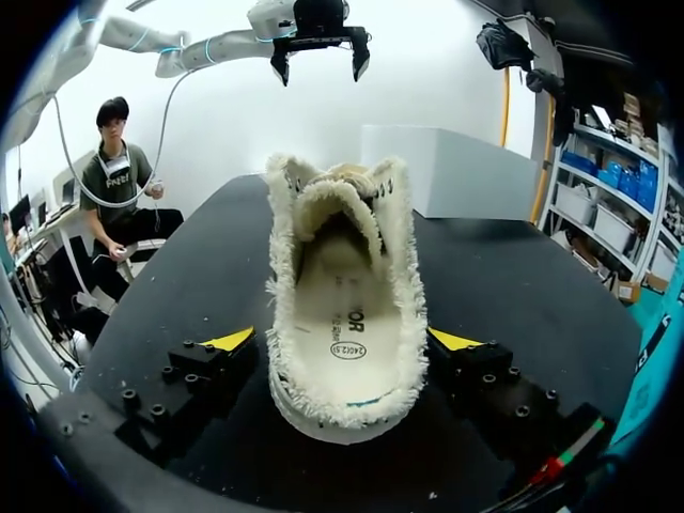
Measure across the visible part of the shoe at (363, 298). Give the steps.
Physical size ≈ 6.7 cm
Endpoints: (272, 299), (424, 298)
Apparent size = √((424 − 272)² + (299 − 298)²) = 152 px
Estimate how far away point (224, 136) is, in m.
1.216
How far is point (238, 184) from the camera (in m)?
0.505
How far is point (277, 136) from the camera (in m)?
1.284
